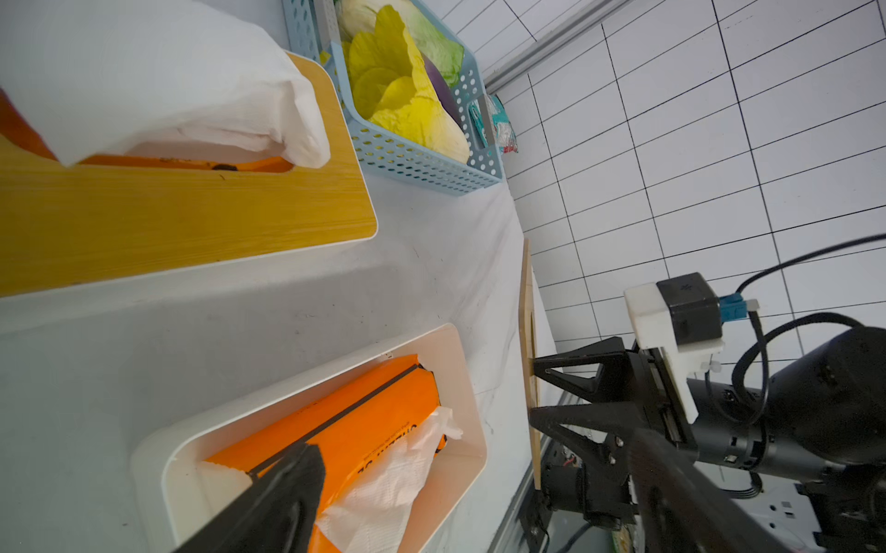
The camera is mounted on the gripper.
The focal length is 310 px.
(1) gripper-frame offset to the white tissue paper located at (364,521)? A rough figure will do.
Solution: Left by 2 in; down by 5 in; forward by 2 in.
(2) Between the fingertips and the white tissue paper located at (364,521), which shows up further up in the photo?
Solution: The fingertips.
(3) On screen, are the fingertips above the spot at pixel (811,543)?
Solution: Yes.
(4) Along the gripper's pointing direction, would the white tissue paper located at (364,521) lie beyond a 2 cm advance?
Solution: Yes.
